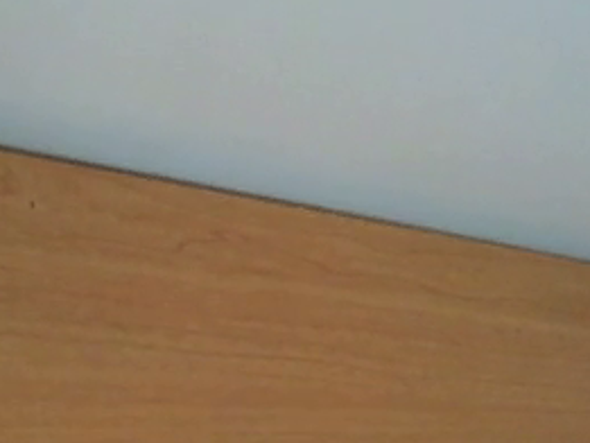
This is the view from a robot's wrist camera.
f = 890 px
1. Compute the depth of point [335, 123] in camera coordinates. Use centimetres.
It's about 44.7 centimetres away.
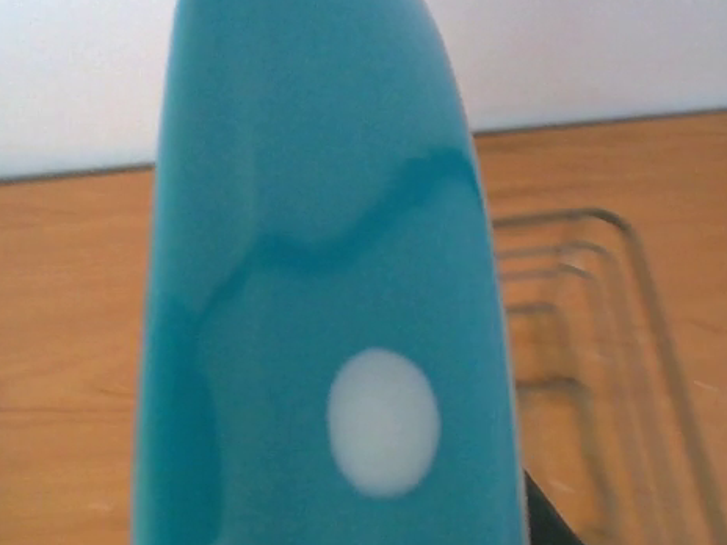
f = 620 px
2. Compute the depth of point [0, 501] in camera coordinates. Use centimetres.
It's about 46.0 centimetres away.
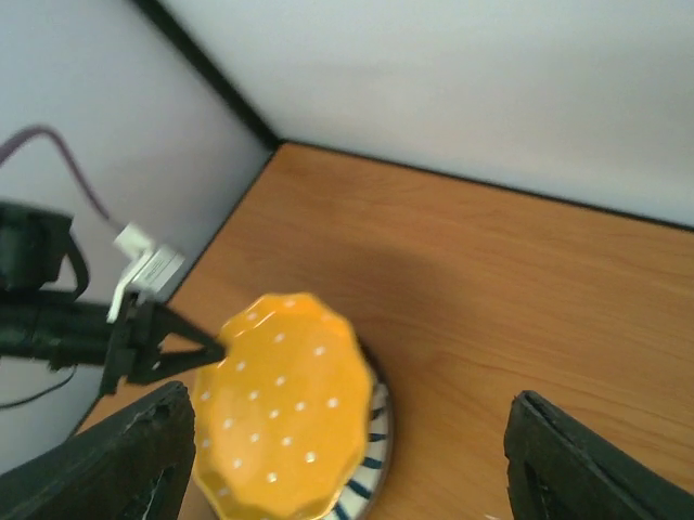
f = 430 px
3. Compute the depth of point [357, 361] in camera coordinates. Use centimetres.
It's about 34.6 centimetres away.
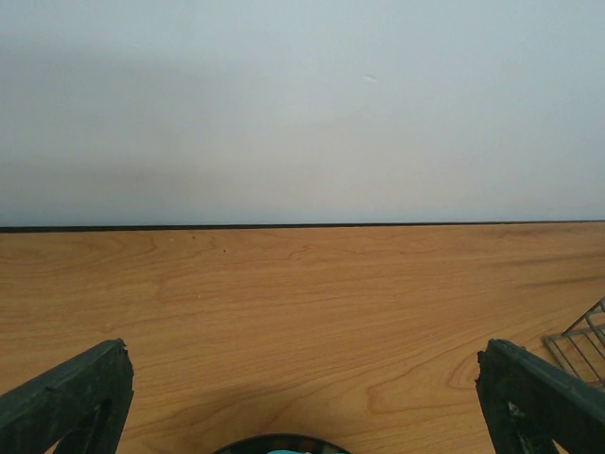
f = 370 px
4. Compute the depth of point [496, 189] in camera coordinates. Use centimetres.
It's about 48.7 centimetres away.
